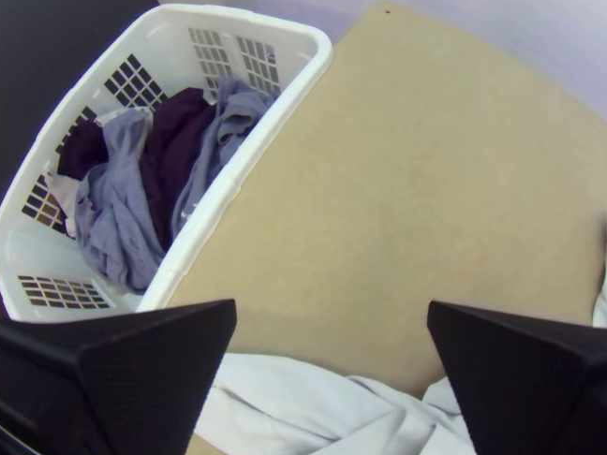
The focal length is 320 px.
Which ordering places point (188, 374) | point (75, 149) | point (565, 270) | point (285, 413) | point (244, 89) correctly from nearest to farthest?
point (188, 374)
point (285, 413)
point (565, 270)
point (75, 149)
point (244, 89)

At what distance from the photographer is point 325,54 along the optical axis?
34.4 centimetres

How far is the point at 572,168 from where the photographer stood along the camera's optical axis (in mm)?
281

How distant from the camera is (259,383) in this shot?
0.23 meters

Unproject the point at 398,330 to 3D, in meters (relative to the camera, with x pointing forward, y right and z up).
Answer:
(0.262, 0.081, -0.090)

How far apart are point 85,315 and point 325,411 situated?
0.46 meters

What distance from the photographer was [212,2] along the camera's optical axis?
0.79 m

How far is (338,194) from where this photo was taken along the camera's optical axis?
304 millimetres

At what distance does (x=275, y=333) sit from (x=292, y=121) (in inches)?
8.51

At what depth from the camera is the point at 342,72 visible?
0.35m

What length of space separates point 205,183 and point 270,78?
203 mm

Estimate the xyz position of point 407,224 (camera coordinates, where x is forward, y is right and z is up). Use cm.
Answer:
(28.8, 9.5, 0.3)

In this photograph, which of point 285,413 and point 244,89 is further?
point 244,89

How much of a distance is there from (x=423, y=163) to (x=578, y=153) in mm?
221

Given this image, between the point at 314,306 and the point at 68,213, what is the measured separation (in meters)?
0.50

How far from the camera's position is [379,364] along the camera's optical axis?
0.26 metres

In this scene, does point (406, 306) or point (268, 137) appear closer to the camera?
point (406, 306)

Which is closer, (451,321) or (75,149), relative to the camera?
(451,321)

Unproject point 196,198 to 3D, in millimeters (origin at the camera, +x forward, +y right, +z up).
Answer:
(402, -139, 37)

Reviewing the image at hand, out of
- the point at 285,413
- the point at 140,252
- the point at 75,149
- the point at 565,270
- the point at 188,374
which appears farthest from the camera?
the point at 75,149

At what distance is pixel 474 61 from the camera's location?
0.34 m

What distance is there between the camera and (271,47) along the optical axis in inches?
16.25

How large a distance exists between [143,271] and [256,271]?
16.6 centimetres
